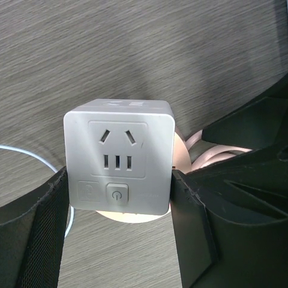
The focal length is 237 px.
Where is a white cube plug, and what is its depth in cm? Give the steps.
Pixel: (118, 145)
Edges: (66, 160), (172, 160)
Size in pixels = 172 − 66 = 106 px
Real size ≈ 5.8 cm
Distance from the camera = focal length × real size / size in pixels = 237 × 5.8 / 106 = 13.0 cm
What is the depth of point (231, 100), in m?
0.23
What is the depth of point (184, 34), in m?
0.22
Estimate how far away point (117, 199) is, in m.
0.13
